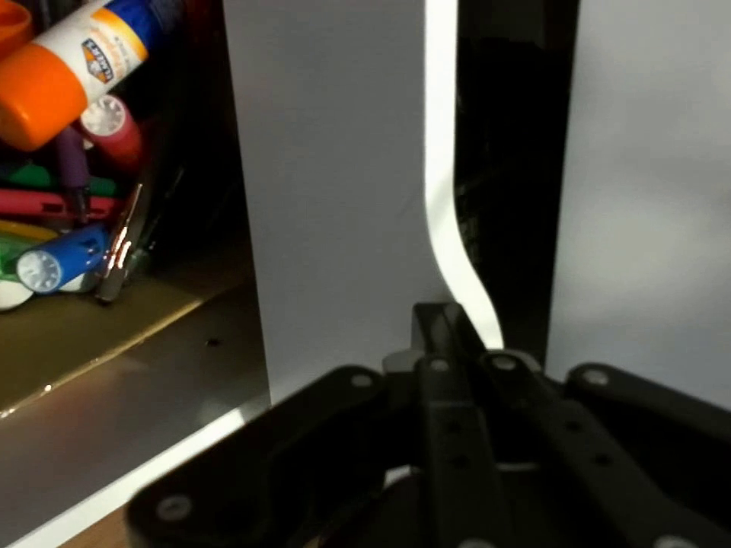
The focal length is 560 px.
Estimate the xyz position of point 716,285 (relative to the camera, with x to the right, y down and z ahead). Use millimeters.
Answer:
(102, 3, 169)

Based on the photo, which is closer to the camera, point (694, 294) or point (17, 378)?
point (694, 294)

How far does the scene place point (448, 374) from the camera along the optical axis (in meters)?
0.124

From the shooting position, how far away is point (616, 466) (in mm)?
89

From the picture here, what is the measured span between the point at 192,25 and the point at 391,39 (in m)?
0.130

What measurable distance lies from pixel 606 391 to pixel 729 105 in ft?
0.301

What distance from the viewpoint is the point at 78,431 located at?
0.238 m

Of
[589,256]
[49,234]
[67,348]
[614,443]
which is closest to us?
[614,443]

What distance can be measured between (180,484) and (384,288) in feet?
0.331

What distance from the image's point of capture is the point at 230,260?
27.9cm

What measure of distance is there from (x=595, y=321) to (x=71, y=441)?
0.706 feet

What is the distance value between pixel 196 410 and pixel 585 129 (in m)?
0.197

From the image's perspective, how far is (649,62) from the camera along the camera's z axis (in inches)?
6.42

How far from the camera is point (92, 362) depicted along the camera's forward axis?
21.3cm

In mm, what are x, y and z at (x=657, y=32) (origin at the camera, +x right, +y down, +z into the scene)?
(81, -67, 160)

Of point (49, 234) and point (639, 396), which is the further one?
point (49, 234)

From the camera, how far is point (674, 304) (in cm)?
17.8

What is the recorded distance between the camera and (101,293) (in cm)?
24.1

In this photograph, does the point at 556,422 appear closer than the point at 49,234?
Yes

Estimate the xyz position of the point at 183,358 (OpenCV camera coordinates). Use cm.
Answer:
(-9.5, 4.4, 28.4)

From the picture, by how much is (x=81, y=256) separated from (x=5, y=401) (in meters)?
0.061

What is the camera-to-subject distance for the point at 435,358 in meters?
0.129

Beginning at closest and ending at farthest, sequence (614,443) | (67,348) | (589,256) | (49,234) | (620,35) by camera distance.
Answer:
(614,443) < (620,35) < (589,256) < (67,348) < (49,234)
